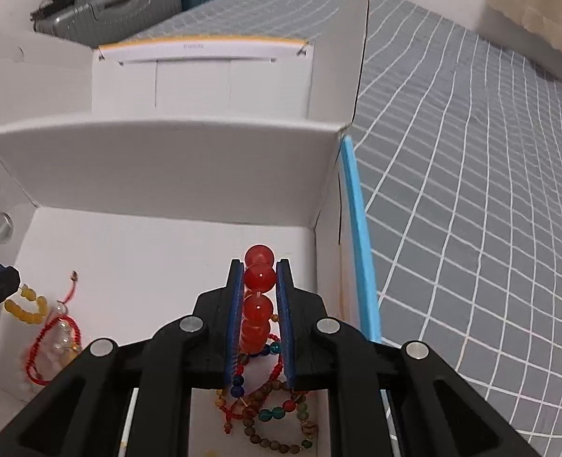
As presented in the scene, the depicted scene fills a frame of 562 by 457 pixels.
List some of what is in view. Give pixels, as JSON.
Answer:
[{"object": "red bracelet", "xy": [258, 301]}]

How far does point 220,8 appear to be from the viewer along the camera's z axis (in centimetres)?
66.1

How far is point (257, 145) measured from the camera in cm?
19.1

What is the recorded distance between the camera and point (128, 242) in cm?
25.3

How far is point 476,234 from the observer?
0.971ft

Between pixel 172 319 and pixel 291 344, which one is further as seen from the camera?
pixel 172 319

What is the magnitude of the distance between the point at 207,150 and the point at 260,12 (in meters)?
0.72

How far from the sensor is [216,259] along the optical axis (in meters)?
0.26

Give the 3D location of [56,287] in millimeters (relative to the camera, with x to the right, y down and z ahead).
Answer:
(-217, 65, 218)

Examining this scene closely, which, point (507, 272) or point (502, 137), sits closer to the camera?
point (507, 272)

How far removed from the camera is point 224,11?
0.65m

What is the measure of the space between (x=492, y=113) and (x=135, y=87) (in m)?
0.71

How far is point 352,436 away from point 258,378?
0.585ft

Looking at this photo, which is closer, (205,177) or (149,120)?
(149,120)

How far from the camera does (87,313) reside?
212mm

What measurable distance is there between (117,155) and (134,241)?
0.300 feet

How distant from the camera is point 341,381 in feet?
0.20

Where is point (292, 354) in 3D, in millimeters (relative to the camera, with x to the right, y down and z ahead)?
(4, 35, 76)
